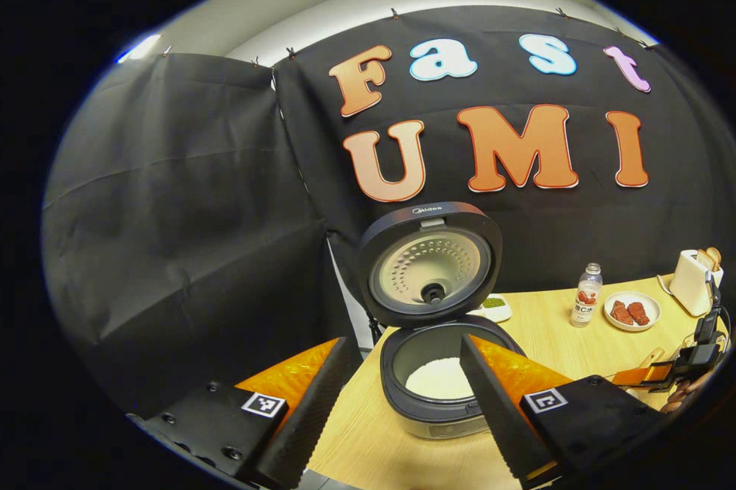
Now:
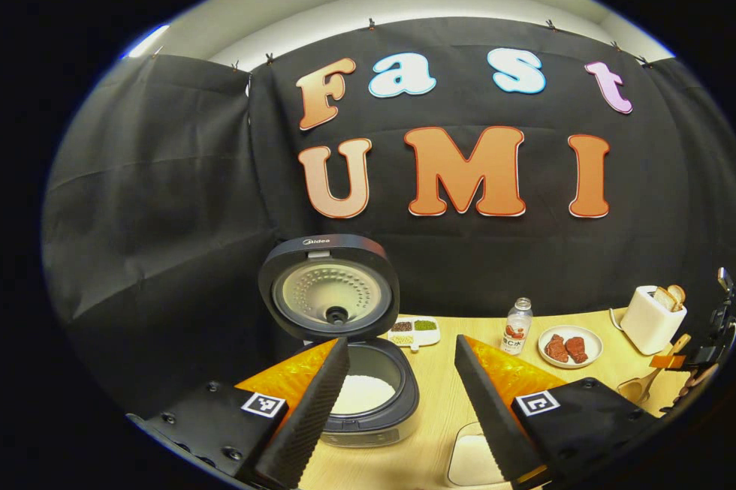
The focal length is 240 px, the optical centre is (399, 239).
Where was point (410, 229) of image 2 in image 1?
hidden
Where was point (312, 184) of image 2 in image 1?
[362, 170]
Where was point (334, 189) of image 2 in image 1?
[386, 173]
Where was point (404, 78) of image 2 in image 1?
[444, 62]
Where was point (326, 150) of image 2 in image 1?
[374, 134]
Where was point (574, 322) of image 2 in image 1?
[629, 288]
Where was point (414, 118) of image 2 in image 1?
[462, 100]
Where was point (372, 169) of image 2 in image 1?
[426, 151]
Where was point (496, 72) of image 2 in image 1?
[531, 55]
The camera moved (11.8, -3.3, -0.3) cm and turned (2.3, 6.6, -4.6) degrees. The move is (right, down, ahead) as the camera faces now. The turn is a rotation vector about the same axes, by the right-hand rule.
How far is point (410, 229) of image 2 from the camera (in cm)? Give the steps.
In image 1: hidden, so can't triangulate
Depth by eye ≈ 77.0 cm
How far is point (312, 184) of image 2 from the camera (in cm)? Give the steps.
In image 1: (362, 170)
Lens distortion: too large to triangulate
Depth by eye ≈ 87.0 cm
